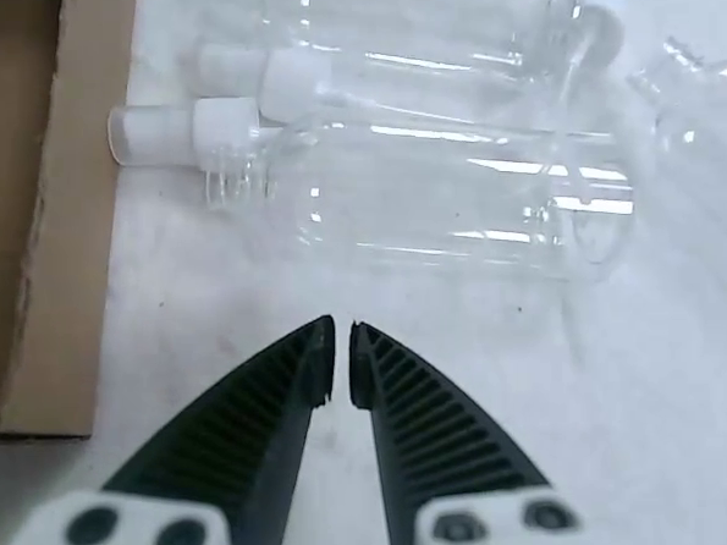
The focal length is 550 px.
**The box wall at [51, 215] is how far from the camera in metres?**
0.130 m

**What's the camera's distance to point [643, 293] in metres?**
0.184 m

**distance camera point [15, 179]
Answer in metres.**
0.172 m

**Does point [543, 499] sit beyond the 0.04 m mark from the camera? (yes/no)**
Yes

